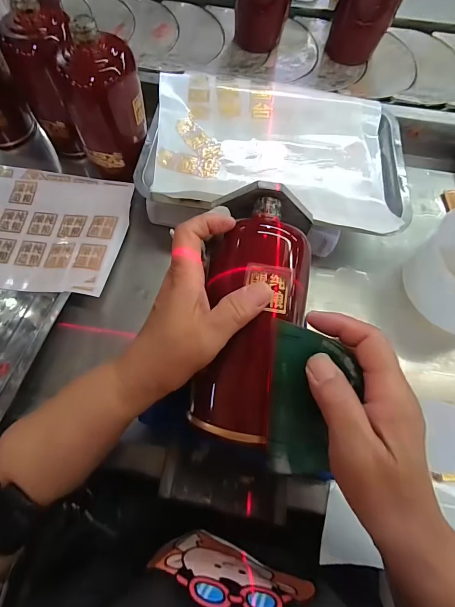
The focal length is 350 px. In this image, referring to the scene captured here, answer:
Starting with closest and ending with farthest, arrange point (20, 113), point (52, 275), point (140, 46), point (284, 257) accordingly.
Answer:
point (284, 257)
point (52, 275)
point (20, 113)
point (140, 46)

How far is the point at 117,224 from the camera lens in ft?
1.28

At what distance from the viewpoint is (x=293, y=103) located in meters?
0.43

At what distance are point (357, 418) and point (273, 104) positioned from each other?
0.39 metres

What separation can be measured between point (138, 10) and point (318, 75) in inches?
12.79

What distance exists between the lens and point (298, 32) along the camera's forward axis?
0.51m

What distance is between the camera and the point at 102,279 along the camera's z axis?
361 mm

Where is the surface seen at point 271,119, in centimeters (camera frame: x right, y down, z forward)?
(5.7, -24.4, 42.4)

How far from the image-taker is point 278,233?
28.2cm

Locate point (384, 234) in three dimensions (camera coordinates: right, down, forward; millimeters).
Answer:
(159, -75, 361)

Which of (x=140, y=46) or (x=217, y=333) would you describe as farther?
(x=140, y=46)

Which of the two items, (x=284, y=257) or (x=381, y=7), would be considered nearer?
(x=284, y=257)

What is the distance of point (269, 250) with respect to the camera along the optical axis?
275mm

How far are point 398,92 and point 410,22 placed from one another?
0.17m

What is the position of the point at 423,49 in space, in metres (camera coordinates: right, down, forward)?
(0.311, -0.406, 0.515)

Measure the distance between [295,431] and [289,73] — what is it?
1.632 feet

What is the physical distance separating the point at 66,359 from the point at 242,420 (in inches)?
8.10

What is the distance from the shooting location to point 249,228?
0.28 metres

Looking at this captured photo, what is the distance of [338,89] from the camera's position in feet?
1.58

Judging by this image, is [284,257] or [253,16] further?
[253,16]

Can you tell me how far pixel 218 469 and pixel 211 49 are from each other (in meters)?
0.57

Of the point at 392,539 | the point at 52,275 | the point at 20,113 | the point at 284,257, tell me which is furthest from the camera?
the point at 20,113

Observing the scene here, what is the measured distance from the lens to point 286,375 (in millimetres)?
244
